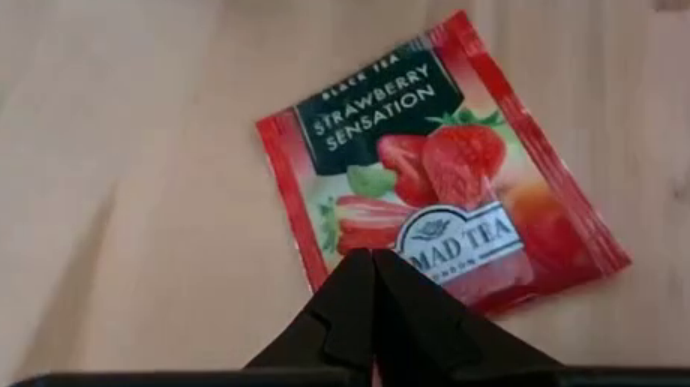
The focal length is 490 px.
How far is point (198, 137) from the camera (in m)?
0.152
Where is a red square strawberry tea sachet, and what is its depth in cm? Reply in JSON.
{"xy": [434, 170], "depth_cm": 12.2}
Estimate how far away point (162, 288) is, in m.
0.135
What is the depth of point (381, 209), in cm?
12.2
